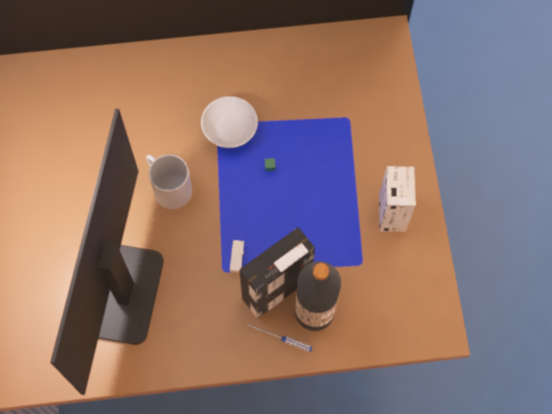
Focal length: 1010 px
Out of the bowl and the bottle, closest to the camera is the bottle.
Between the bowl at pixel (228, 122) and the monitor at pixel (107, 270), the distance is 0.57m.
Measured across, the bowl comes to 0.13m.
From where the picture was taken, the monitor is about 2.00m away.
